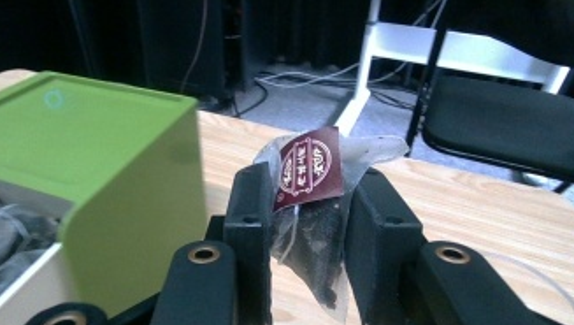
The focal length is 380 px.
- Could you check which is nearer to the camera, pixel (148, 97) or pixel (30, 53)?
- Pixel (148, 97).
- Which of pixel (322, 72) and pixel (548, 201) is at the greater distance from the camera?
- Pixel (322, 72).
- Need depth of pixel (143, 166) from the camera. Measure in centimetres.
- ~21.6cm.
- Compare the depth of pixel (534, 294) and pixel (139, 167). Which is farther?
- Pixel (534, 294).
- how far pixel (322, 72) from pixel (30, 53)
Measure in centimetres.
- ~140.2cm.
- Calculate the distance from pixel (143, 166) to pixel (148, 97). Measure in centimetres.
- ~7.9cm.
